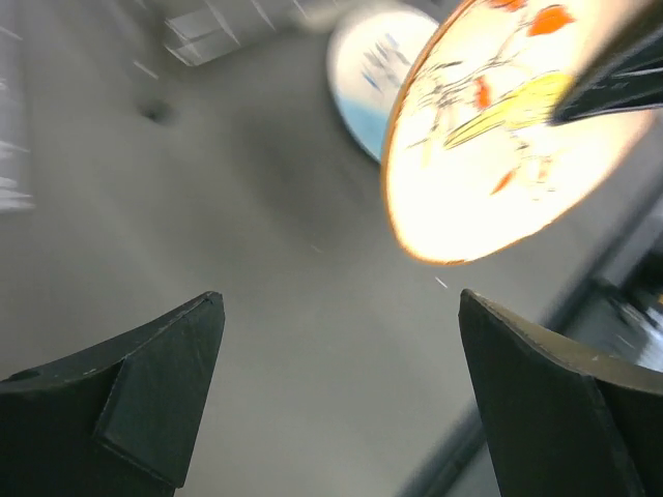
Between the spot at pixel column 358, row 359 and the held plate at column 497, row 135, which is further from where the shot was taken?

The spot at pixel column 358, row 359 is further away.

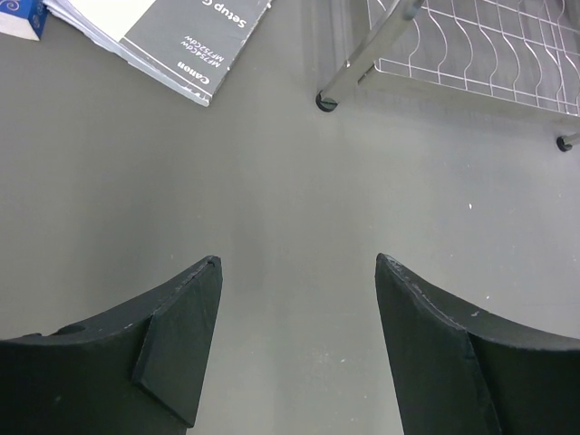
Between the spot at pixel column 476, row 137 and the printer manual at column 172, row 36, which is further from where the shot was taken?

The spot at pixel column 476, row 137 is further away.

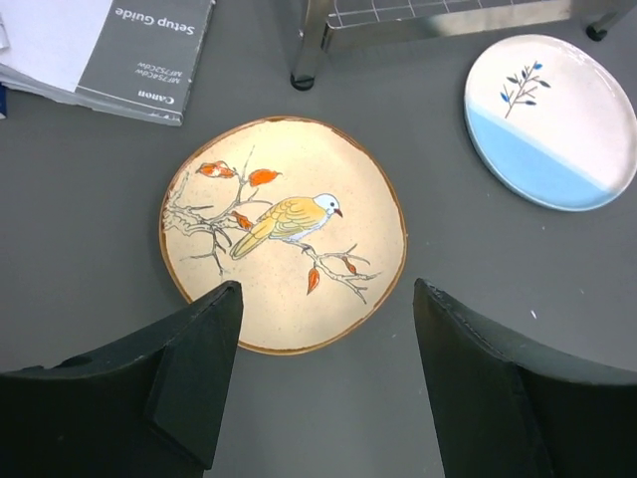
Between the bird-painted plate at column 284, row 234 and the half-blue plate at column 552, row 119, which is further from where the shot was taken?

The half-blue plate is further away.

